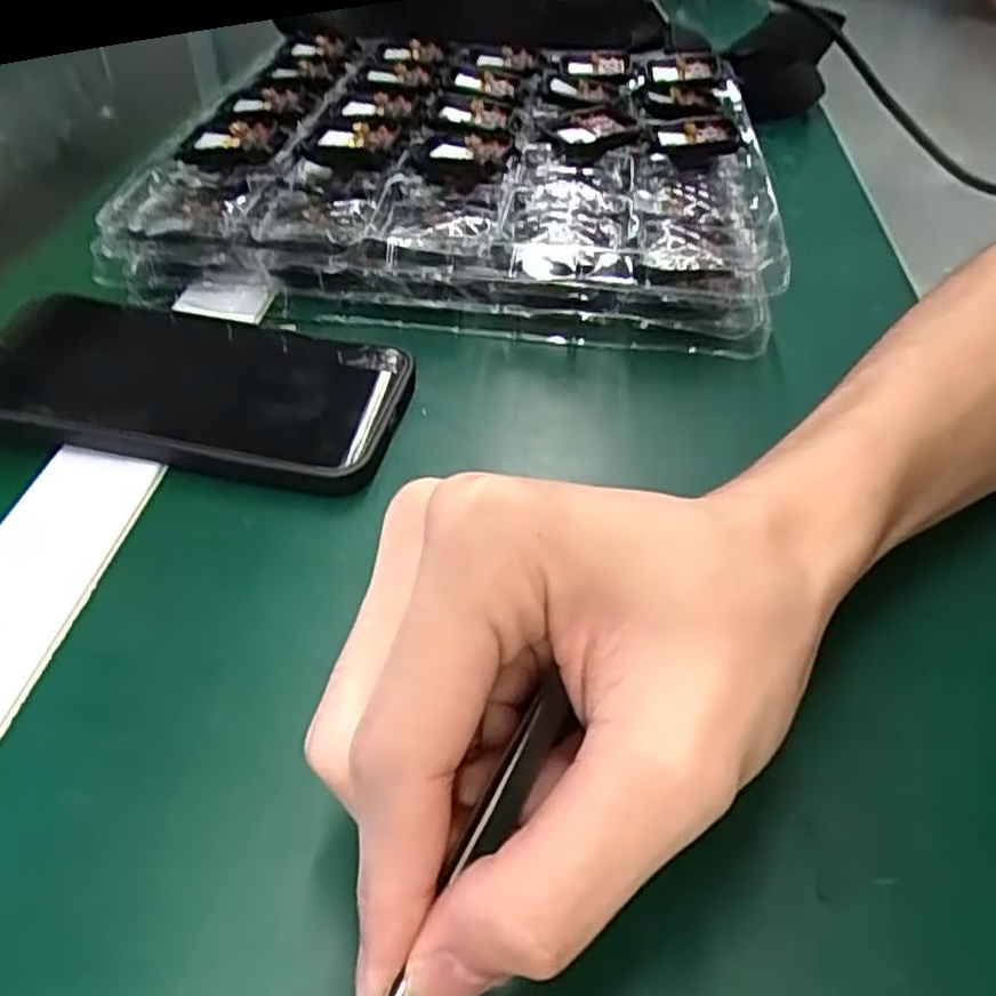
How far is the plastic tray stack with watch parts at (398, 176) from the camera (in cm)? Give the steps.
Edge pixels: (100, 206), (788, 259)
Real span ≈ 36.3 cm
Apparent span = √((788 - 100)² + (259 - 206)²) = 690 px
Focal length ≈ 810 px
Distance from the camera = focal length × real span / apparent span = 810 × 36.3 / 690 = 42.6 cm
